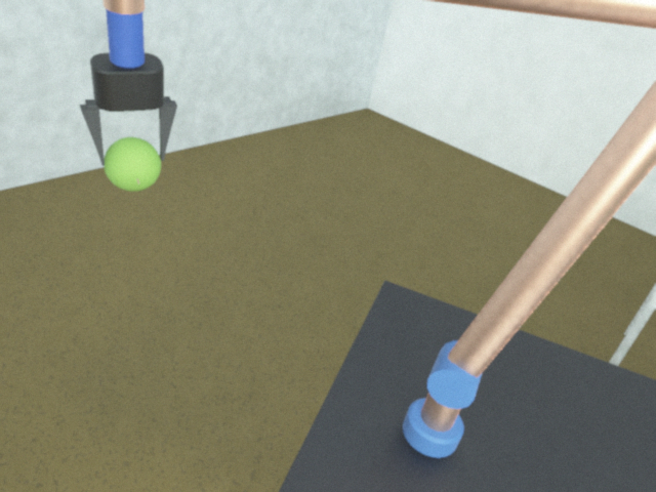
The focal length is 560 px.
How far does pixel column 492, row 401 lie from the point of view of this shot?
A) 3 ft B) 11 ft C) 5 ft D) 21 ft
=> A)
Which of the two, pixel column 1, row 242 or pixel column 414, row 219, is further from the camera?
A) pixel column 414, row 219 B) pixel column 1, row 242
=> A)
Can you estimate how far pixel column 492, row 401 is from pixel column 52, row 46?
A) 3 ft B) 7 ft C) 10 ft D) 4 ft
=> B)
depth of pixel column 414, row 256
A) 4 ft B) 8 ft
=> B)
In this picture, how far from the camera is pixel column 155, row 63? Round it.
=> 2 ft
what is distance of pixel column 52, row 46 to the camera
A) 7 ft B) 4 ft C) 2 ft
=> A)
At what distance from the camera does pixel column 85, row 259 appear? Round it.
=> 6 ft
